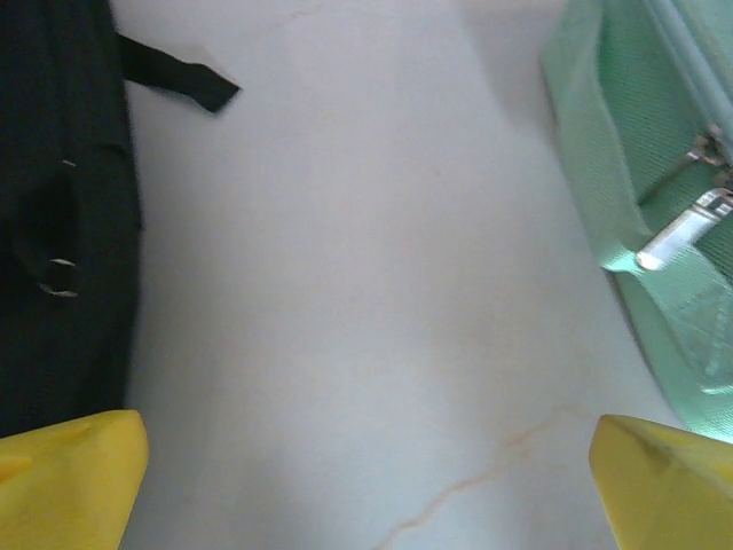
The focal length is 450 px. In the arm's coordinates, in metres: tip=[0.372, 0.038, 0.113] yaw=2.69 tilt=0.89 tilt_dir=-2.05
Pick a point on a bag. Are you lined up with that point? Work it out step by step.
Bag: pixel (70, 203)
Where the gripper would land if lowered vertically: (362, 455)
Error right in the picture: about -0.102 m
Error up in the picture: about 0.077 m
Picture right, in the arm's axes = (cos(yaw), sin(yaw)) = (cos(2.69), sin(2.69)) = (-0.900, 0.436)
Picture up, in the arm's axes = (-sin(yaw), cos(yaw)) = (-0.436, -0.900)
Move = error right * picture right + error up * picture up = -0.102 * (-0.900, 0.436) + 0.077 * (-0.436, -0.900) = (0.058, -0.114) m
New position = tip + move = (0.372, 0.038) + (0.058, -0.114) = (0.430, -0.076) m
Distance to move = sqrt(0.058^2 + (-0.114)^2) = 0.128 m
Lined up (within 0.02 m)? 0.128 >= 0.02, so no
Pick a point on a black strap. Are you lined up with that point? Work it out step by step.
Black strap: pixel (149, 65)
Where the gripper would land if lowered vertically: (362, 455)
Error right in the picture: about -0.124 m
Error up in the picture: about 0.208 m
Picture right, in the arm's axes = (cos(yaw), sin(yaw)) = (cos(2.69), sin(2.69)) = (-0.900, 0.436)
Picture up, in the arm's axes = (-sin(yaw), cos(yaw)) = (-0.436, -0.900)
Move = error right * picture right + error up * picture up = -0.124 * (-0.900, 0.436) + 0.208 * (-0.436, -0.900) = (0.021, -0.241) m
New position = tip + move = (0.372, 0.038) + (0.021, -0.241) = (0.393, -0.203) m
Distance to move = sqrt(0.021^2 + (-0.241)^2) = 0.242 m
Lined up (within 0.02 m)? 0.242 >= 0.02, so no
